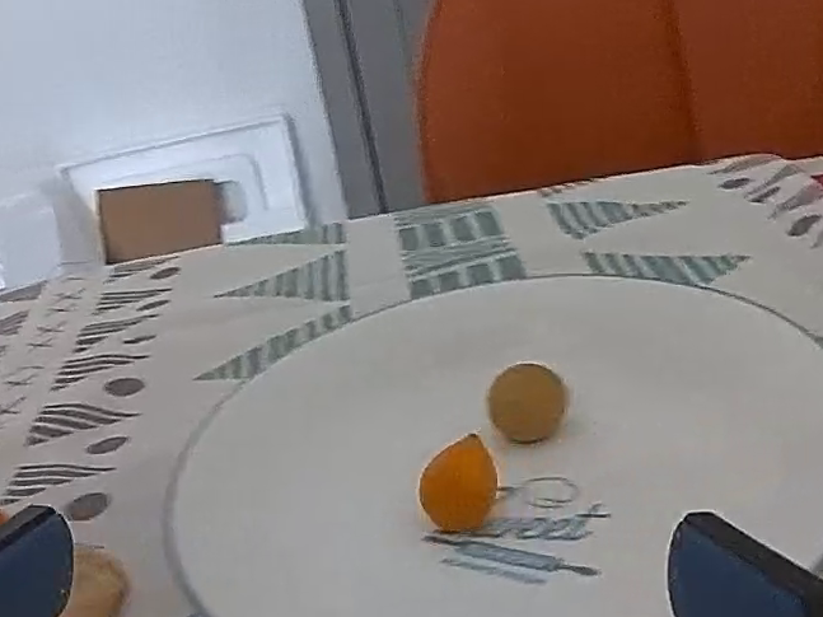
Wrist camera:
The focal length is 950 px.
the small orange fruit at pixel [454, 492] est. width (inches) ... 1.0
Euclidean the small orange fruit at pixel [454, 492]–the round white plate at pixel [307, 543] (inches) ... 1.9
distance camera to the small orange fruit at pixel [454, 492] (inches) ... 10.9
